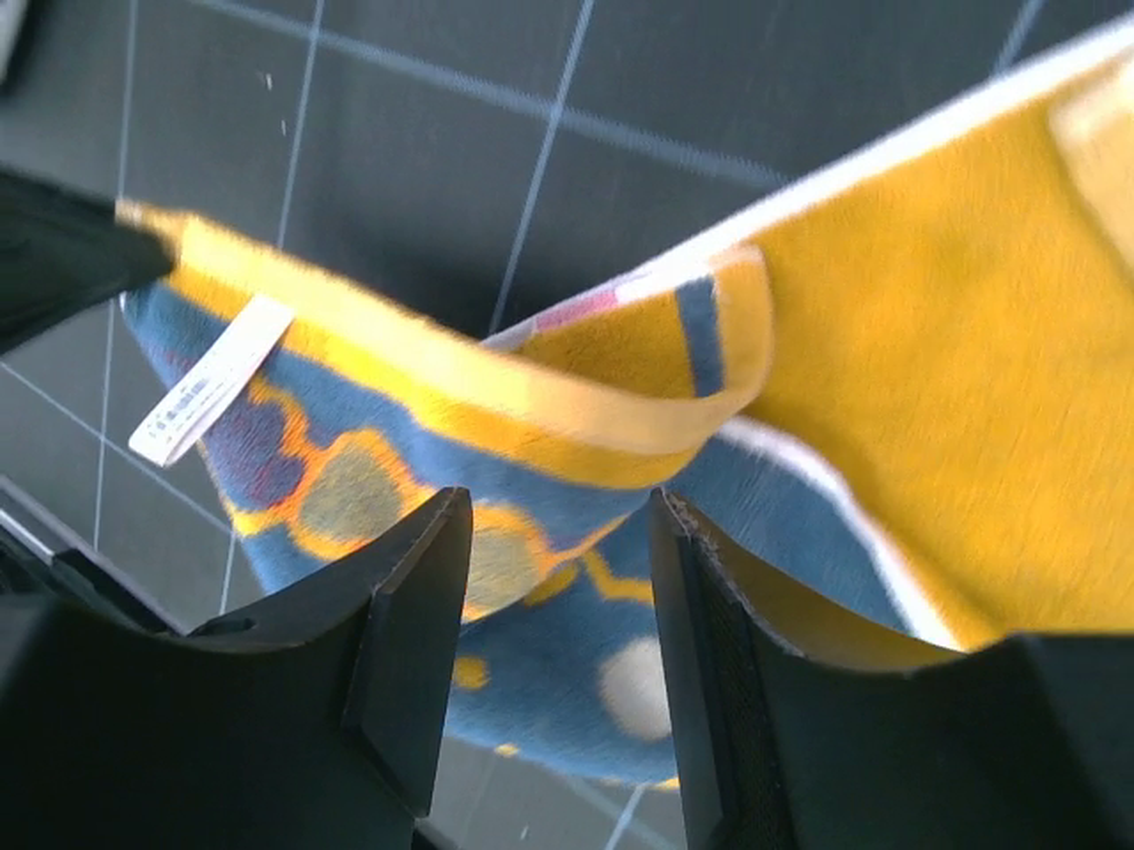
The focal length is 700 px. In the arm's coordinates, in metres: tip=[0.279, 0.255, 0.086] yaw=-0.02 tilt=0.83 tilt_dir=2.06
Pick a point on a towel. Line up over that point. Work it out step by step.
Towel: pixel (911, 434)
Spot straight below the gripper: (594, 488)
Offset right in the picture ≈ 0.067 m
Offset up in the picture ≈ 0.011 m
Picture right, in the arm's axes = (cos(yaw), sin(yaw)) = (cos(-0.02), sin(-0.02)) = (1.000, -0.020)
Picture up, in the arm's axes = (-sin(yaw), cos(yaw)) = (0.020, 1.000)
Move = offset right × picture right + offset up × picture up = 0.067 × (1.000, -0.020) + 0.011 × (0.020, 1.000) = (0.067, 0.010) m
Goal = tip + move = (0.279, 0.255) + (0.067, 0.010) = (0.346, 0.265) m
Length of the move = √(0.067² + 0.010²) = 0.068 m
Lined up before the move (within 0.02 m)? 0.068 ≥ 0.02, so no
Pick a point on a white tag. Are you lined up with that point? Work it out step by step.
White tag: pixel (190, 408)
Spot straight below the gripper: (594, 488)
Offset right in the picture ≈ -0.110 m
Offset up in the picture ≈ 0.015 m
Picture right, in the arm's axes = (cos(yaw), sin(yaw)) = (cos(-0.02), sin(-0.02)) = (1.000, -0.020)
Picture up, in the arm's axes = (-sin(yaw), cos(yaw)) = (0.020, 1.000)
Move = offset right × picture right + offset up × picture up = -0.110 × (1.000, -0.020) + 0.015 × (0.020, 1.000) = (-0.110, 0.017) m
Goal = tip + move = (0.279, 0.255) + (-0.110, 0.017) = (0.169, 0.272) m
Length of the move = √((-0.110)² + 0.017²) = 0.111 m
Lined up (within 0.02 m)? 0.111 ≥ 0.02, so no
